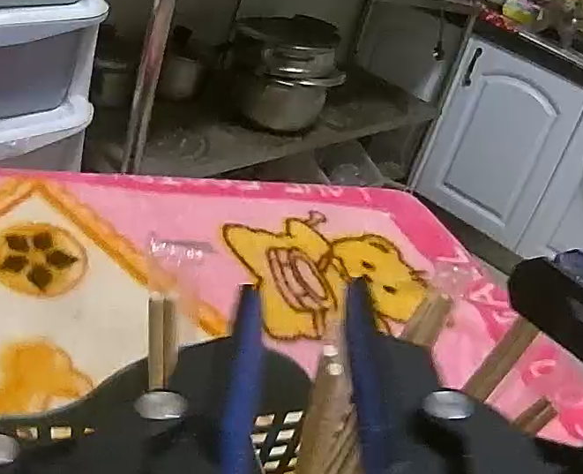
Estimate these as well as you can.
Query: Does point (179, 109) lie farther from the camera than point (437, 407)? Yes or no?
Result: Yes
Query: How far back from the lens is point (194, 142)?
Result: Around 98.5 centimetres
Query: closer to camera: point (35, 349) or point (519, 307)?
Result: Point (519, 307)
Query: Quick one: depth of point (261, 4)?
Result: Around 134.3 centimetres
Query: Along the viewing direction, how far away is point (176, 448)?
Result: Around 7.9 centimetres
Query: Distance, point (519, 307) to point (194, 142)?
Result: Around 89.0 centimetres
Query: Give the 3D distance separating point (437, 407) and point (261, 4).
Result: Around 141.7 centimetres
